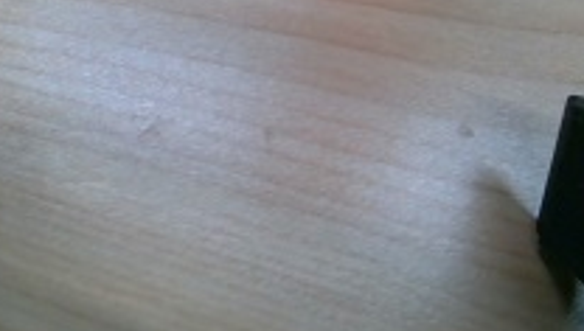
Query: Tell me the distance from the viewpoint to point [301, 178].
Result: 0.101 m.
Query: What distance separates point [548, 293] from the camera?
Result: 0.101 m.
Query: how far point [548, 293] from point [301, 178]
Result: 0.040 m.
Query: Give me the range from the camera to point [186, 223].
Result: 0.096 m.
